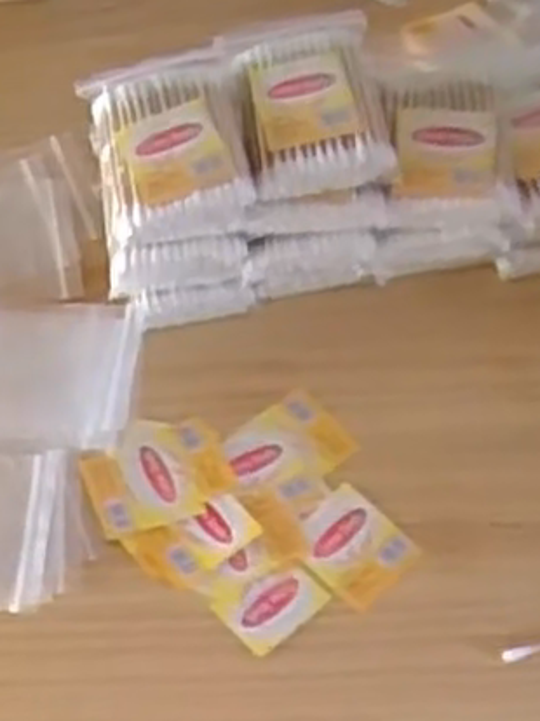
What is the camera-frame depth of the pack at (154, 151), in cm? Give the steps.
Opposite edges: (151, 60), (188, 238)
Physical size parallel to the image plane ≈ 7.5 cm
Size in the image = √((188 − 151)² + (238 − 60)²) = 182 px
Focal length ≈ 1240 px
Distance from the camera = focal length × physical size / size in the image = 1240 × 7.5 / 182 = 51.1 cm
